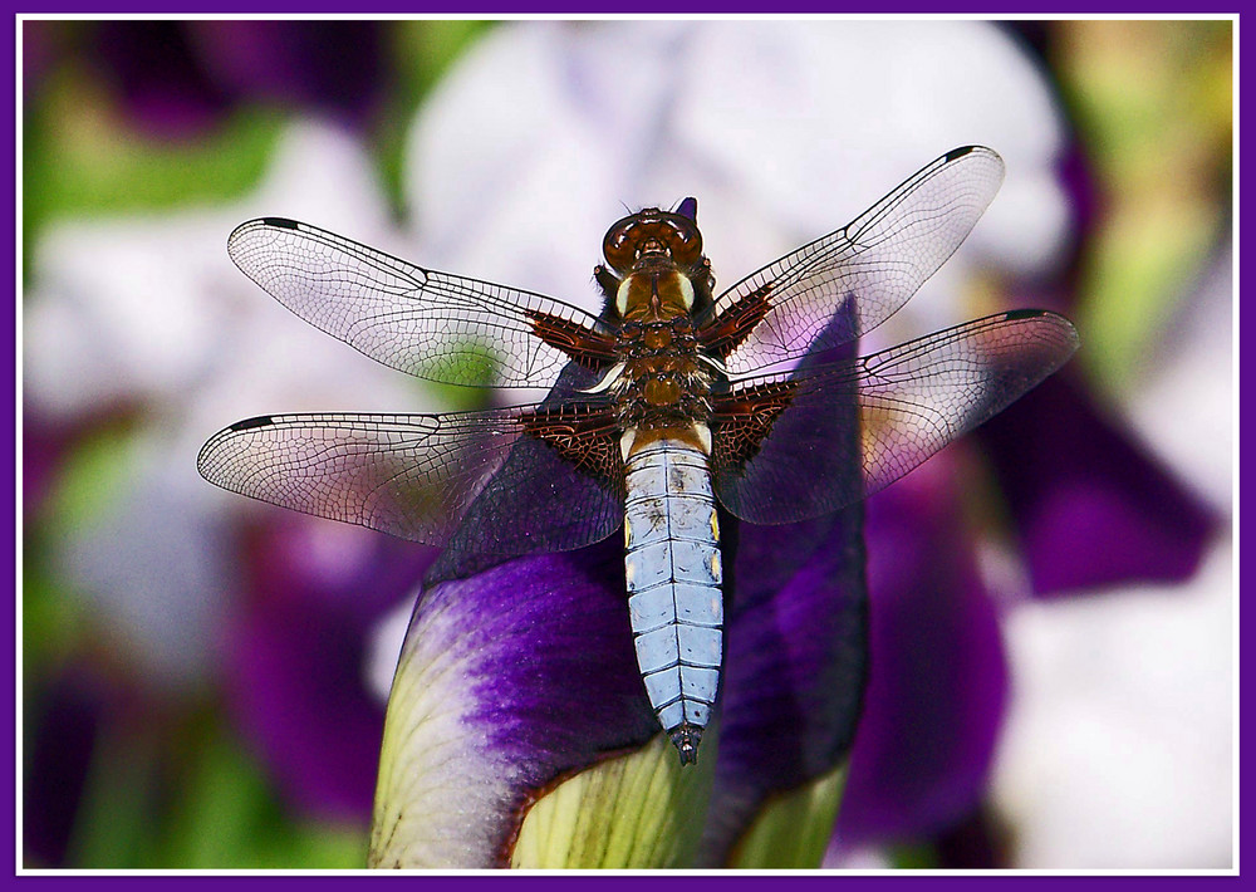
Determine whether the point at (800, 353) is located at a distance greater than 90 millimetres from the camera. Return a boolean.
true
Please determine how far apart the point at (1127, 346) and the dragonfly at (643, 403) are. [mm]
44
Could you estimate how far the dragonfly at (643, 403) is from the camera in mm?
125
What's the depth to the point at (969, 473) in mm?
135
